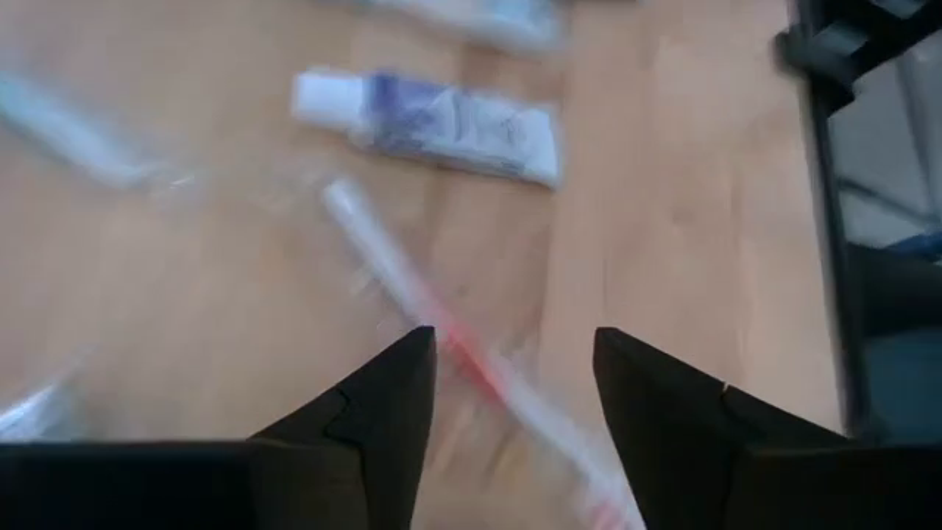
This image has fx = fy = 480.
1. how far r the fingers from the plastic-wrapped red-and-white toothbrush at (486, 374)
5.3 cm.
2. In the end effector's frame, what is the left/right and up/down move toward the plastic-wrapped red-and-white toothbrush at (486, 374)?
0.6 cm to the left and 3.2 cm down.
